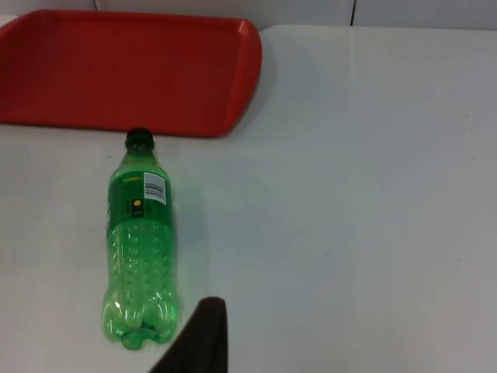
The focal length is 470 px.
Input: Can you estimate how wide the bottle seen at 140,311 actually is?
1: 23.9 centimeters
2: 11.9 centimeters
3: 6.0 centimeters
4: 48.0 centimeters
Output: 3
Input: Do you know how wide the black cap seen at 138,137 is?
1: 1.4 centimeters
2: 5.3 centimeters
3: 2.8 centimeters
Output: 3
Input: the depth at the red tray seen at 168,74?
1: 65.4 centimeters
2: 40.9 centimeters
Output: 1
